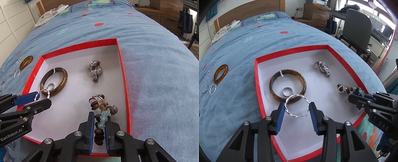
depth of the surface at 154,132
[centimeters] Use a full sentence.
The depth at the surface at 154,132 is 9.9 centimeters.
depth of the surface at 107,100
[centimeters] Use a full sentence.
The depth at the surface at 107,100 is 15.0 centimeters.
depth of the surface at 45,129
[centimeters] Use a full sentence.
The depth at the surface at 45,129 is 14.0 centimeters.
